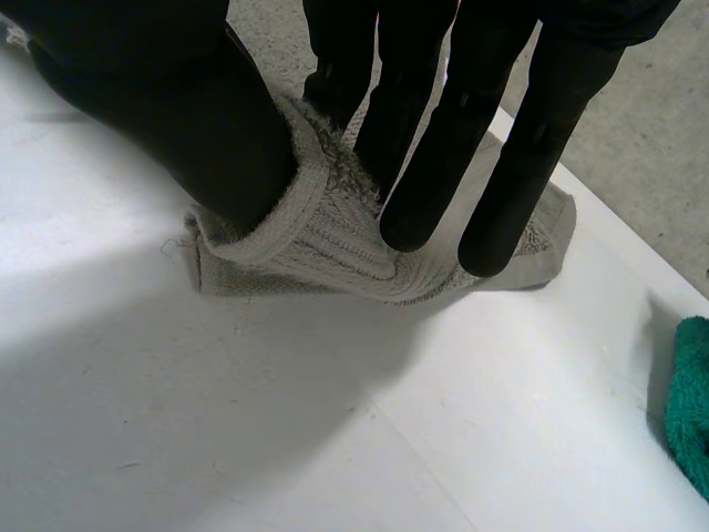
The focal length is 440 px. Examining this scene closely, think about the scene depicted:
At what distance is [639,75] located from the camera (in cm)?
51.2

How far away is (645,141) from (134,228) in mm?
593

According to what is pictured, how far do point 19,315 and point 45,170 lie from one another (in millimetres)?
53

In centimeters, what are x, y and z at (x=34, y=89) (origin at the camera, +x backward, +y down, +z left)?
(-15.3, -6.1, 11.2)

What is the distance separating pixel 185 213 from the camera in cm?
15.3

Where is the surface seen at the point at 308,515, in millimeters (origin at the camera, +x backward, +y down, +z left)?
(-111, 65, 11)

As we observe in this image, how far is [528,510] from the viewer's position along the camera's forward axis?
151 millimetres

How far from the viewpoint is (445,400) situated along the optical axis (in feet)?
0.536

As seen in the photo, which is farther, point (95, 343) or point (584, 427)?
point (584, 427)

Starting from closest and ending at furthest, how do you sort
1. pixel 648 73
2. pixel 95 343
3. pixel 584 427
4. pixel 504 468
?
pixel 95 343 < pixel 504 468 < pixel 584 427 < pixel 648 73

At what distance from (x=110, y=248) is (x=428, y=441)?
11.8 cm

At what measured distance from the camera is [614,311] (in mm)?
314

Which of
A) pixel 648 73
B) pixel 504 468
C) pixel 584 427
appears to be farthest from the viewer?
pixel 648 73

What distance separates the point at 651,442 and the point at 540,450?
3.74 inches

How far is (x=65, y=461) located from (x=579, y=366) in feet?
0.765

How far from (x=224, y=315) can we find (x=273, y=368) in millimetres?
22

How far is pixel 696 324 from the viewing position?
1.079 ft

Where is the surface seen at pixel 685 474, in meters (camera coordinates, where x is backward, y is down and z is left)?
(-0.220, 0.108, -0.170)

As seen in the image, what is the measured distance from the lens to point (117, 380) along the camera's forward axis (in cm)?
10.7

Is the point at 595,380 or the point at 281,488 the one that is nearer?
the point at 281,488

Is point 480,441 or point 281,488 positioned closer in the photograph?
point 281,488

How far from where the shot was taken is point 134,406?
0.346 feet

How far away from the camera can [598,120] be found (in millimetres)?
548
